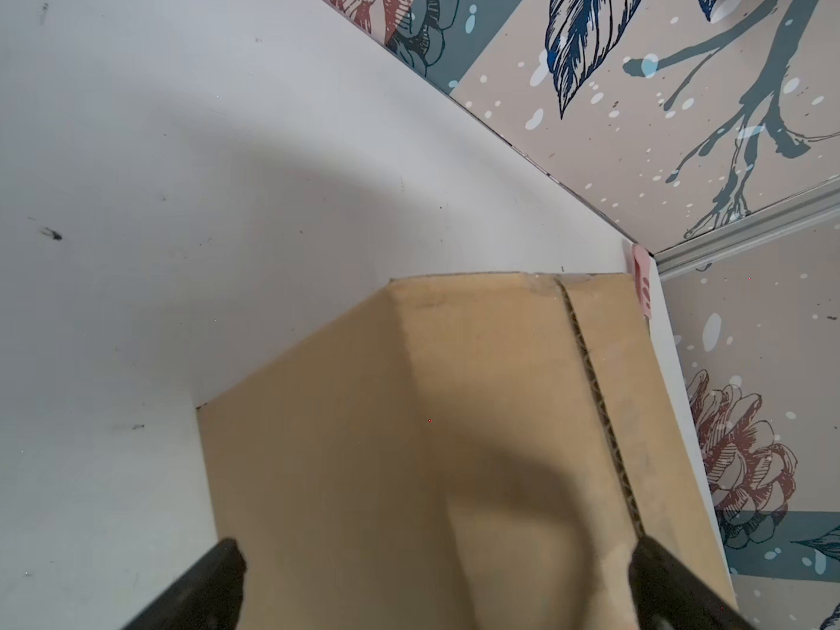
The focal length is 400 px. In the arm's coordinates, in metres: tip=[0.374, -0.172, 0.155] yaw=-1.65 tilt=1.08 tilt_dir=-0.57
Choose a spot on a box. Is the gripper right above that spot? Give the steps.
Box: pixel (465, 561)
Spot straight below the gripper: (430, 557)
Offset right in the picture ≈ -0.001 m
Offset up in the picture ≈ 0.000 m
Picture right, in the arm's axes = (cos(yaw), sin(yaw)) = (cos(-1.65), sin(-1.65)) = (-0.079, -0.997)
Picture up, in the arm's axes = (-sin(yaw), cos(yaw)) = (0.997, -0.079)
Move = offset right × picture right + offset up × picture up = -0.001 × (-0.079, -0.997) + 0.000 × (0.997, -0.079) = (0.000, 0.001) m
Target = tip + move = (0.374, -0.172) + (0.000, 0.001) = (0.374, -0.171) m
Length of the move = √(0.000² + 0.001²) = 0.001 m
Lined up (within 0.02 m)? 0.001 < 0.02, so yes
